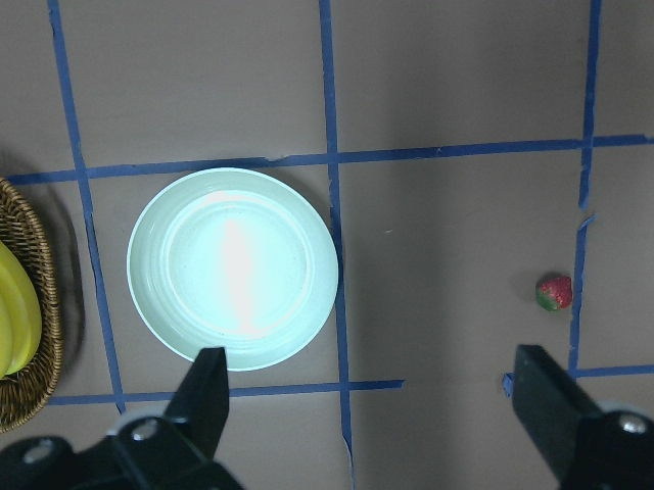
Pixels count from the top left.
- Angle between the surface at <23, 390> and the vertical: 57 deg
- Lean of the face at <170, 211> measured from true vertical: 67 deg
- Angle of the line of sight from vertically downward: 13 deg
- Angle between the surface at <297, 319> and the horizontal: 20 deg
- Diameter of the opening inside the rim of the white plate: 19 cm
